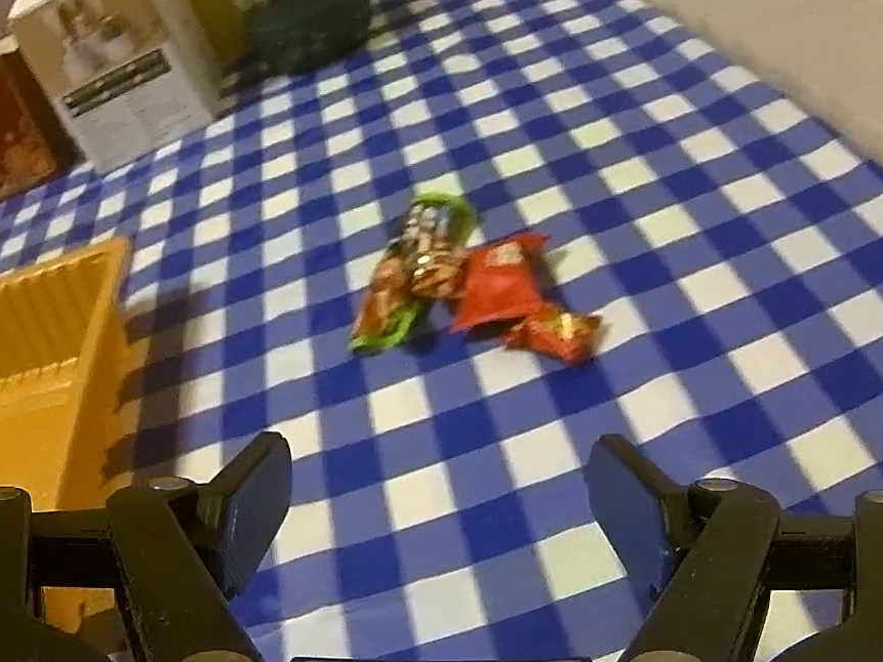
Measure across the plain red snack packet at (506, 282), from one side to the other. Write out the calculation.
Actual size ≈ 3.9 cm
Edges: (461, 281), (538, 283)
Size in the image = √((538 - 461)² + (283 - 281)²) = 77 px
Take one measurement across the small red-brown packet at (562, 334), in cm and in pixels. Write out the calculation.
Actual size ≈ 3.7 cm
Edges: (519, 322), (594, 343)
Size in the image = √((594 - 519)² + (343 - 322)²) = 78 px
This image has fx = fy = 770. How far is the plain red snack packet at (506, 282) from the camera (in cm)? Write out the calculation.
Depth = focal length × actual size / size in the image = 770 × 3.9 / 77 = 39.0 cm
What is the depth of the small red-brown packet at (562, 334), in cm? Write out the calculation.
Depth = focal length × actual size / size in the image = 770 × 3.7 / 78 = 36.5 cm
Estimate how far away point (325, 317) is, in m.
0.440
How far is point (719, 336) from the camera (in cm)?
34.4
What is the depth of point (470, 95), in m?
0.595
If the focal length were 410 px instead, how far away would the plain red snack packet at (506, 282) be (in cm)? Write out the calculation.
Depth = focal length × actual size / size in the image = 410 × 3.9 / 77 = 20.8 cm
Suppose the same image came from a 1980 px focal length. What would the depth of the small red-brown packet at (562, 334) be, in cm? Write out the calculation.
Depth = focal length × actual size / size in the image = 1980 × 3.7 / 78 = 93.9 cm
